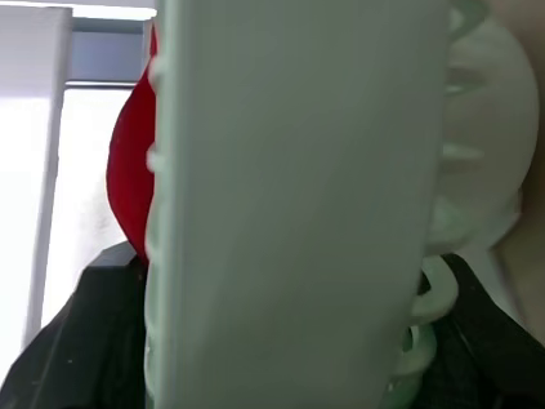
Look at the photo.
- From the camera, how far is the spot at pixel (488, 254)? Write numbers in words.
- Six inches.
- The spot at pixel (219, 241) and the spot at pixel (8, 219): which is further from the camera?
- The spot at pixel (8, 219).
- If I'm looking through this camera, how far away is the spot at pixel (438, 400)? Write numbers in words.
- Three inches.
